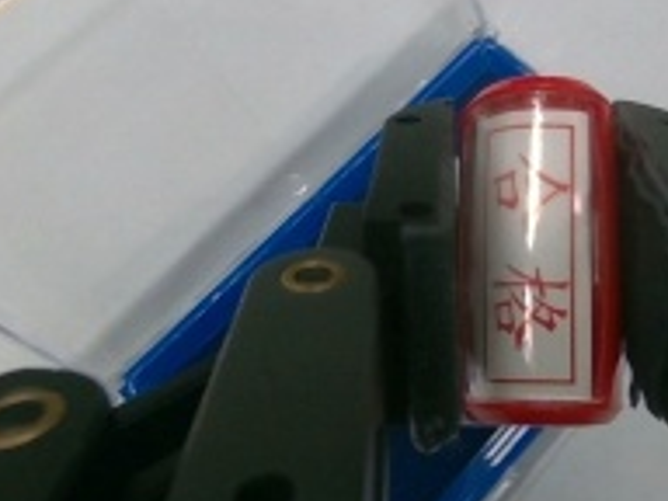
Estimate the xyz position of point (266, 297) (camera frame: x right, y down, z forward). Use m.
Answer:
(-0.006, 0.005, 0.079)

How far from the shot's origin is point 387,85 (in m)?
0.22

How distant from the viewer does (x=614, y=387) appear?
0.10 m

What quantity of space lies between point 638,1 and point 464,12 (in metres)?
0.05

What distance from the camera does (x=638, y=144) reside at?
0.10m

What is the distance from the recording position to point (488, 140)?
4.04 inches

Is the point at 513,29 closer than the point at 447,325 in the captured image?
No

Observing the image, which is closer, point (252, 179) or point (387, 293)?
point (387, 293)

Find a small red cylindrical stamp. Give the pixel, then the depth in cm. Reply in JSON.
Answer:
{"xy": [534, 252], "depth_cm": 9.7}

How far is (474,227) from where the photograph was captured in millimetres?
101

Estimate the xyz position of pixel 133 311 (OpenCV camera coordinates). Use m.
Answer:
(-0.051, 0.016, 0.213)

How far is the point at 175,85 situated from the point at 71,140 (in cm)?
3.3

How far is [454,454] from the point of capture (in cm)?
17.4

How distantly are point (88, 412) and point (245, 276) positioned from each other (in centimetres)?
12.6

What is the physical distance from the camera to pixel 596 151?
3.91 inches

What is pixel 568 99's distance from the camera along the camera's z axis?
100mm

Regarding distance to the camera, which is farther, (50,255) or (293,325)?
(50,255)

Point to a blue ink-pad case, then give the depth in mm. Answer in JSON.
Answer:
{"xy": [464, 492], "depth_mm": 171}

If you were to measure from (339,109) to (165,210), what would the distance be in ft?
0.18
